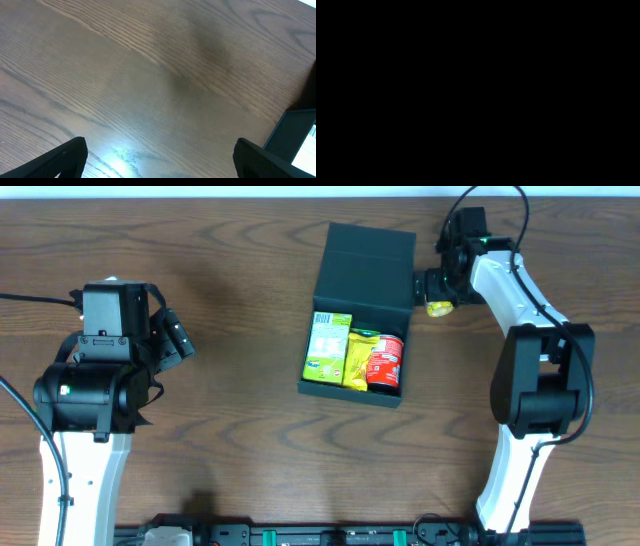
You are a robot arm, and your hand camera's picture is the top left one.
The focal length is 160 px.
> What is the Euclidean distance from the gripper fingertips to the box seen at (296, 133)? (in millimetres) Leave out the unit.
345
